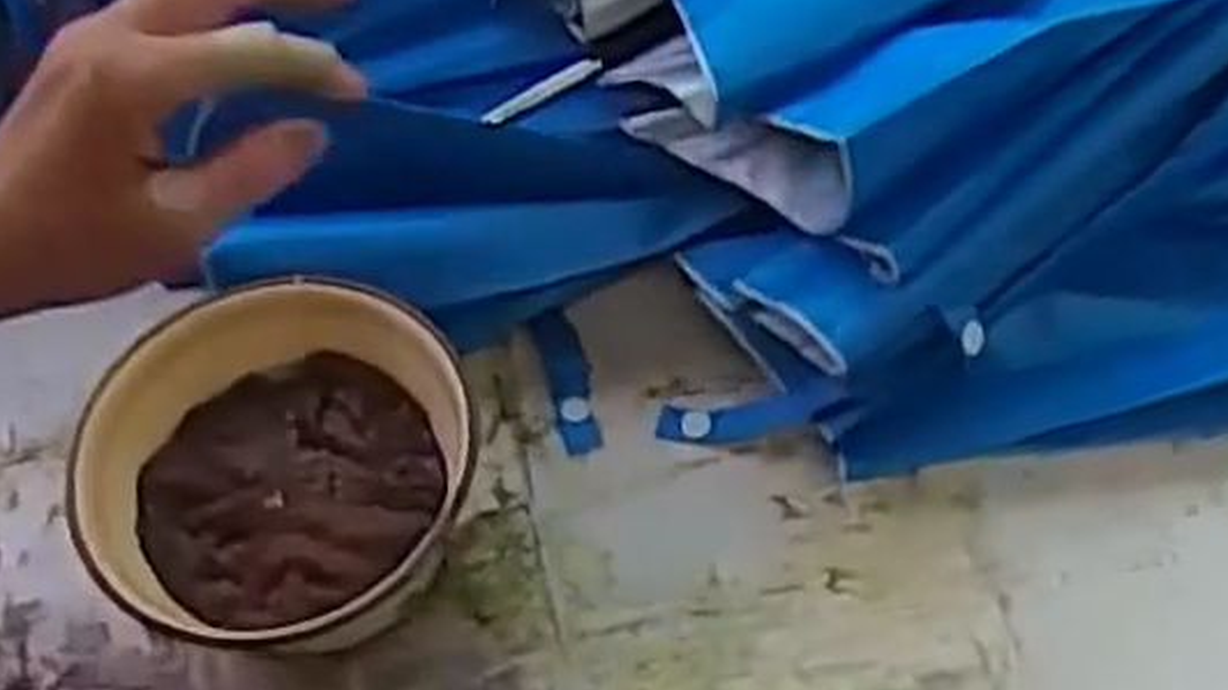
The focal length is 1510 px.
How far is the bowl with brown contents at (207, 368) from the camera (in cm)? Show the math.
Edges: (68, 462), (477, 462)
Real size ≈ 15.5 cm
Size in pixels = 477 - 68 = 409 px
Distance from the camera = focal length * real size / size in pixels = 1510 * 15.5 / 409 = 57.2 cm
